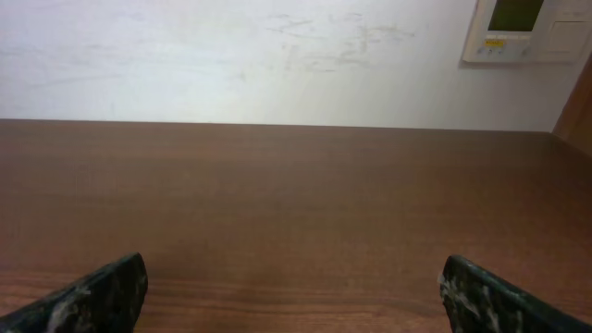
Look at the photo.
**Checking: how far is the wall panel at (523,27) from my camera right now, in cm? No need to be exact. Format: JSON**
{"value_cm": 54}

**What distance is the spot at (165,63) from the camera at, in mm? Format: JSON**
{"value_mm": 568}

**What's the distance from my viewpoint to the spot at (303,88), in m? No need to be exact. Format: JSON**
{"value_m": 0.60}

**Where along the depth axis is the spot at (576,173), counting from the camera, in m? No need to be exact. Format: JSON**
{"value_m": 0.50}

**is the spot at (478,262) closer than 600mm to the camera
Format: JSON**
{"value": true}

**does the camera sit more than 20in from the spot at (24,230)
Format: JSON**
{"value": false}

